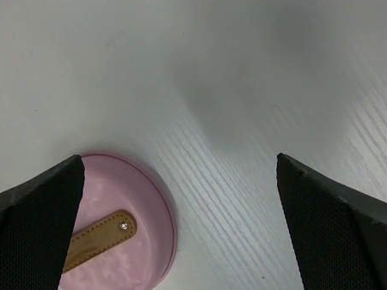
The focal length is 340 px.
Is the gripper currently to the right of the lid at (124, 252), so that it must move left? yes
